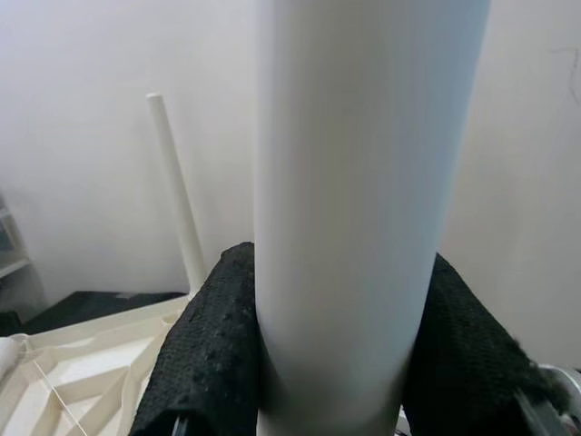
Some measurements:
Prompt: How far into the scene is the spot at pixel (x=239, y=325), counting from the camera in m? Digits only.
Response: 0.062

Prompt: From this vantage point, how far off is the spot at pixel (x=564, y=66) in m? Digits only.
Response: 0.495

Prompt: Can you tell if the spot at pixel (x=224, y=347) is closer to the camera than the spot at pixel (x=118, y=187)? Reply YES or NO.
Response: YES.

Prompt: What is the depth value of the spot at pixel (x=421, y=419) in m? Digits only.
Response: 0.063

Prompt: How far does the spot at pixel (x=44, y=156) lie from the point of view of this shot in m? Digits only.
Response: 0.803

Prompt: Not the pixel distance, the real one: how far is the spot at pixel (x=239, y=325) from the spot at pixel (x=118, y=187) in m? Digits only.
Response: 0.815

